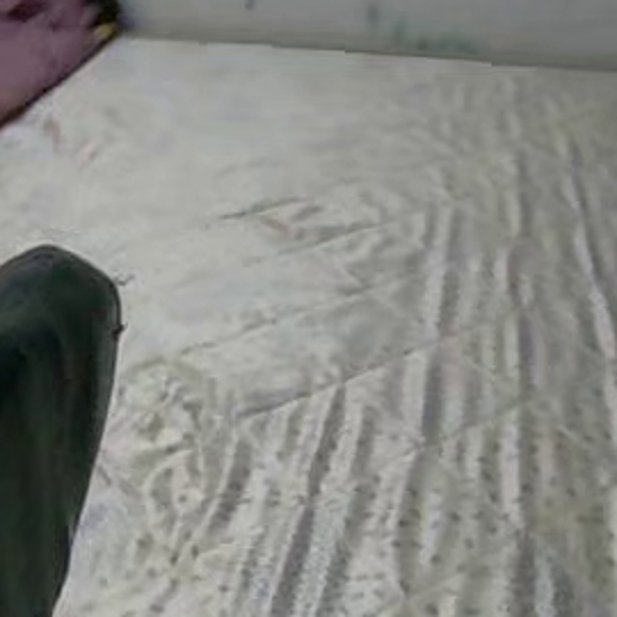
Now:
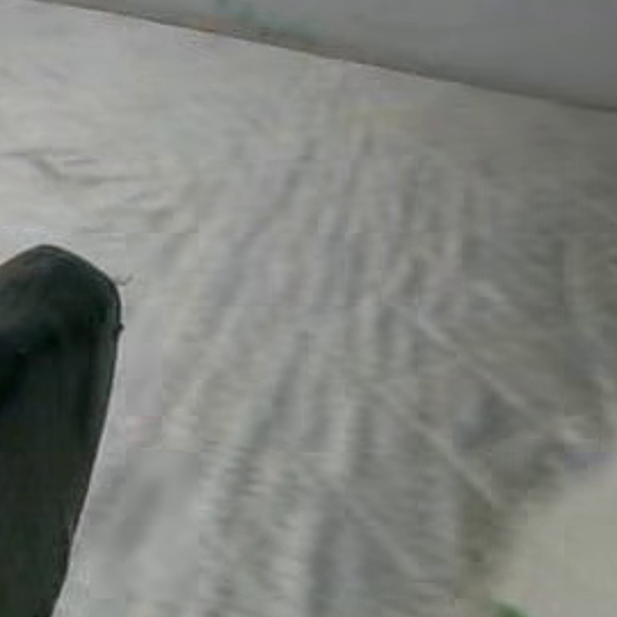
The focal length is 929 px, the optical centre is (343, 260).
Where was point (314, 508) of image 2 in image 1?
out of view
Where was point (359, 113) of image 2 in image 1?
[552, 120]
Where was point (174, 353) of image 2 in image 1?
[502, 419]
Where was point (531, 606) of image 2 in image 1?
out of view
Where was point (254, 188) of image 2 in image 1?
[491, 220]
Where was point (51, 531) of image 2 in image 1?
on the gripper
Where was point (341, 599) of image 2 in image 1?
out of view
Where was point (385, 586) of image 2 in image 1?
out of view
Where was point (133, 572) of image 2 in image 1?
out of view
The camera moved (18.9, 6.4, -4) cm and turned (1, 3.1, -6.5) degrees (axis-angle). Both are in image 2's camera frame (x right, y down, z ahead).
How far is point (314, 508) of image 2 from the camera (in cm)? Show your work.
In image 1: out of view, so can't triangulate
Estimated depth ≈ 58.2 cm
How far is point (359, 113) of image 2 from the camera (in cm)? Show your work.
In image 1: (552, 120)
Lens distortion: small
Corrected for the turn = (552, 120) rotated by (-1, -3.1, 6.5) degrees = (513, 159)
Shift in x = 513 − 359 = 154 px
Pixels from centre = 513 − 343 = 170 px
Depth = (focal length × move right − pixels from centre × move ahead) ÷ shift = (929 × 18.9 − 170 × (-4)) ÷ 154 = (17558.1 − (-680)) ÷ 154 = 18238.1 ÷ 154 = 118.4 cm
